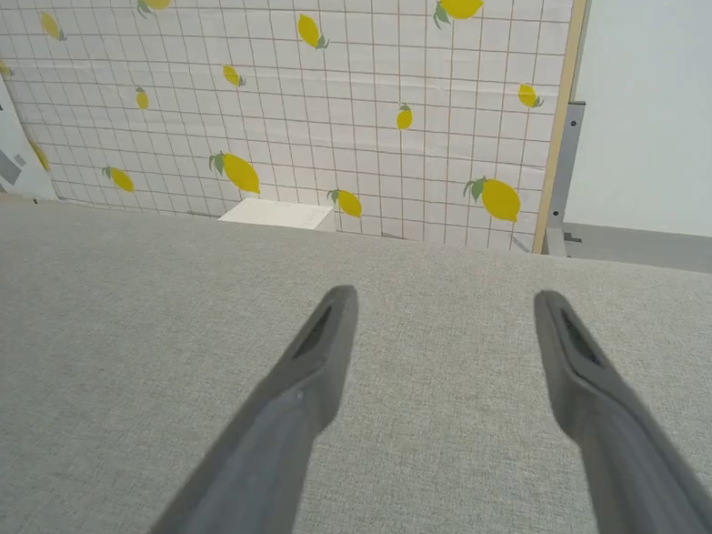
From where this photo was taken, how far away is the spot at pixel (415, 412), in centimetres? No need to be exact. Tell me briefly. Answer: In camera coordinates, the spot at pixel (415, 412) has a depth of 27 centimetres.
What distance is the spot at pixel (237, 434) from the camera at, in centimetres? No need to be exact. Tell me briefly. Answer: The depth of the spot at pixel (237, 434) is 7 centimetres.
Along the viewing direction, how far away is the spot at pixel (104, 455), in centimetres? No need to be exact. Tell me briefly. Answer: The spot at pixel (104, 455) appears at a camera distance of 27 centimetres.
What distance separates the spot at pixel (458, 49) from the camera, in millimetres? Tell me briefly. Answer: Measured from the camera, the spot at pixel (458, 49) is 759 millimetres away.
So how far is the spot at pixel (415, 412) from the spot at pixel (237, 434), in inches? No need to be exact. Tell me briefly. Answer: From the spot at pixel (415, 412) to the spot at pixel (237, 434) it is 8 inches.
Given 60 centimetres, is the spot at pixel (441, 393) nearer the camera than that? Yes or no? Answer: yes
